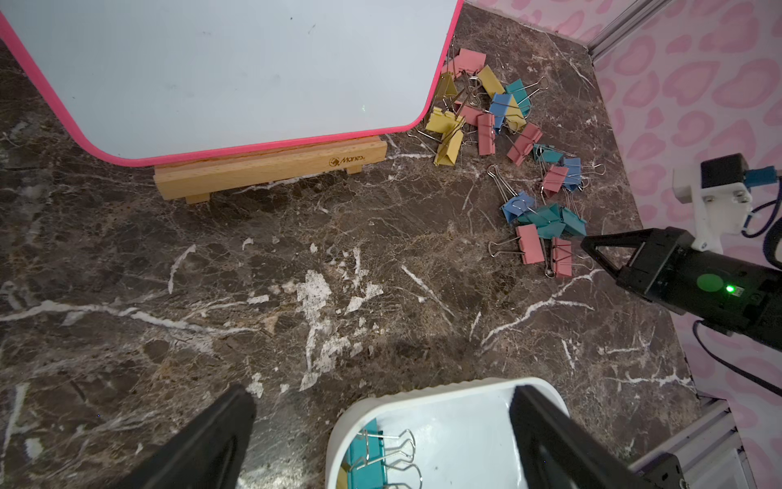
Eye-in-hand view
**From the camera's view, to which side is the yellow clip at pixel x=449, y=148 displaced from the gripper, left or right?**
Right

**If someone said the camera shows the yellow clip on the gripper's right, would you disagree or agree?**
Agree

